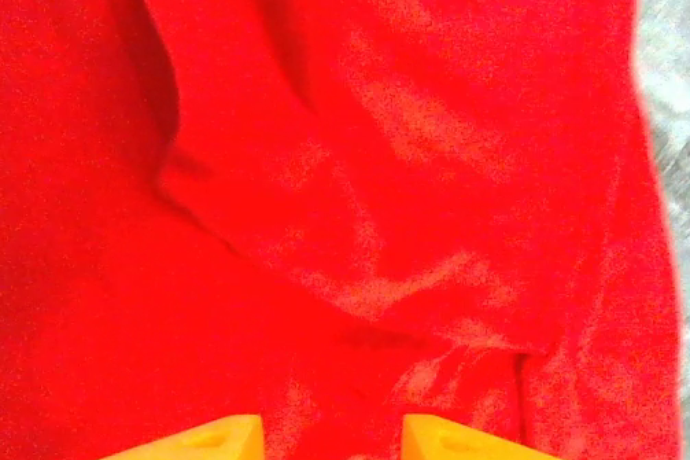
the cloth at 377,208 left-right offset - 1.4 cm to the right
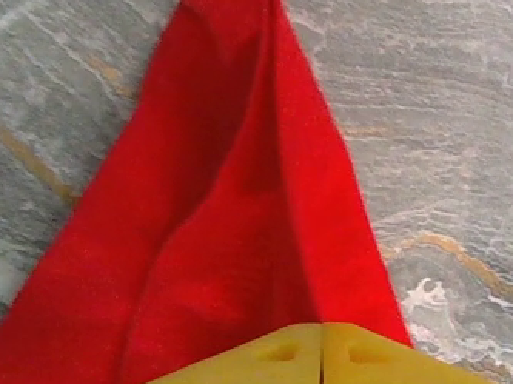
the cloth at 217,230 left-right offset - 1.8 cm to the left
